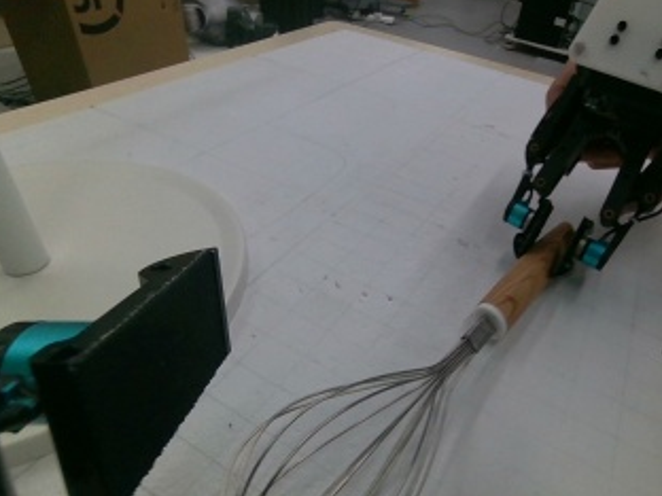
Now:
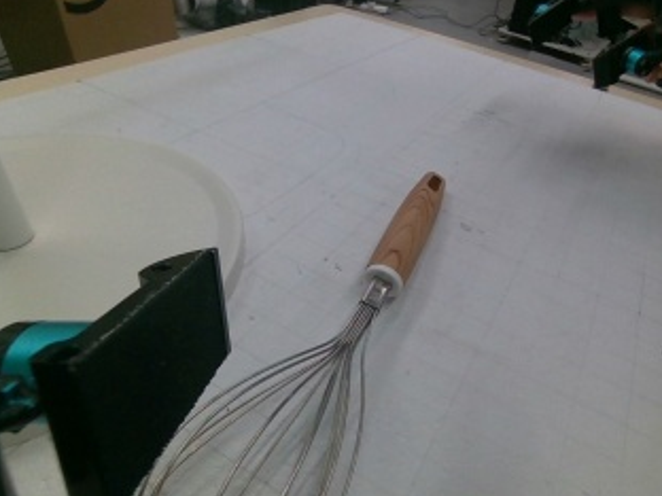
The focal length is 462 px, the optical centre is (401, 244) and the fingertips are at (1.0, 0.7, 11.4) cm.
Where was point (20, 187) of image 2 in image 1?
[36, 213]
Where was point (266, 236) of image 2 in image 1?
[268, 255]
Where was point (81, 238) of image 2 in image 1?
[93, 262]
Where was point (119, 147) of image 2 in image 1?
[130, 172]
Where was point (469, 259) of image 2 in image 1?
[467, 275]
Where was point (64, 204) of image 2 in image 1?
[77, 229]
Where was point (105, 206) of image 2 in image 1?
[115, 230]
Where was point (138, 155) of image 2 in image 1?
[148, 179]
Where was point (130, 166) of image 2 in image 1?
[139, 190]
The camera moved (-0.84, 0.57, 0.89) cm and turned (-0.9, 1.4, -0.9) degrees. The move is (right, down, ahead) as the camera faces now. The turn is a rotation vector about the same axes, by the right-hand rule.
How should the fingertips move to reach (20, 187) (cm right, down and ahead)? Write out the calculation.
Same point in image 1: (36, 213)
Lens distortion: small
Corrected for the turn = (36, 213) rotated by (0.9, -1.4, 0.9) degrees = (17, 199)
Disparity in y = 199 − 187 = 12 px
Pixels from centre = 199 − 244 = -45 px
Depth = (focal length × move down − pixels from centre × move ahead) / disparity = (462 × 0.57 − (-45) × 0.89) / 12 = (263.34 − (-40.05)) / 12 = 303.39 / 12 = 25.3 cm
Right of the camera ≈ -21.1 cm
Down from the camera ≈ -3.1 cm
From the fingertips = (right, down, depth) − fingertips = (-21.1, -3.1, 25.3) − (1.0, 0.7, 11.4) = (-22.1, -3.8, 13.9) cm
If I closed now, would that point be between the fingertips? no
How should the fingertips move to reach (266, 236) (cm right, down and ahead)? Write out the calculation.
Same point in image 1: (268, 255)
Lens distortion: small
Corrected for the turn = (268, 255) rotated by (0.9, -1.4, 0.9) degrees = (256, 246)
Disparity in x = 256 − 266 = -10 px
Pixels from centre = 256 − 401 = -145 px
Depth = (focal length × move right − pixels from centre × move ahead) / disparity = (462 × (-0.84) − (-145) × 0.89) / (-10) = (-388.08 − (-129.05)) / (-10) = -259.03 / (-10) = 25.9 cm
Right of the camera = (x − centre x) × depth / focal length = (266 − 401) × 25.9 / 462 = -7.6 cm
Down from the camera = (y − centre y) × depth / focal length = (236 − 244) × 25.9 / 462 = -0.4 cm
From the fingertips = (right, down, depth) − fingertips = (-7.6, -0.4, 25.9) − (1.0, 0.7, 11.4) = (-8.6, -1.1, 14.5) cm
If I closed now, would that point be between the fingertips? no
